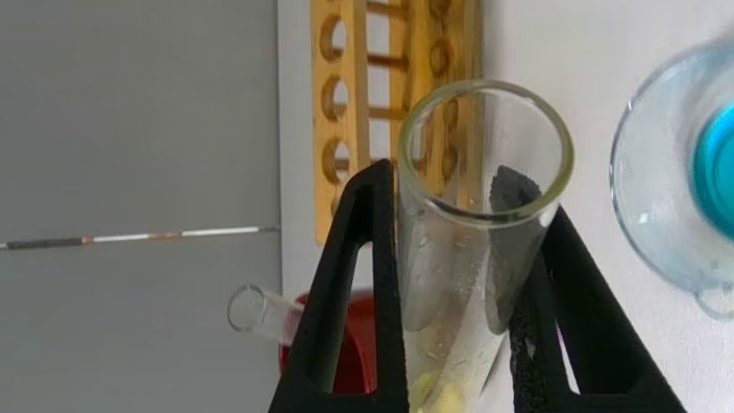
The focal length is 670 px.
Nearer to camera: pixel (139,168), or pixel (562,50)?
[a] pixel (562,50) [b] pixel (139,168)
[a]
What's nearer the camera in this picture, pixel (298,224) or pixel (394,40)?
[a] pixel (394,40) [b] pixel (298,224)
[a]
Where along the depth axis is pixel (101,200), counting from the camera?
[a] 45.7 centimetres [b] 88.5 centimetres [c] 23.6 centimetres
[a]
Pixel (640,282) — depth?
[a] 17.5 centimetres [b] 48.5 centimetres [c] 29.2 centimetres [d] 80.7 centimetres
[c]
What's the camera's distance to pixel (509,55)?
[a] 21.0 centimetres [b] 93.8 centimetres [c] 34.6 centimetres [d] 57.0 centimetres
[c]
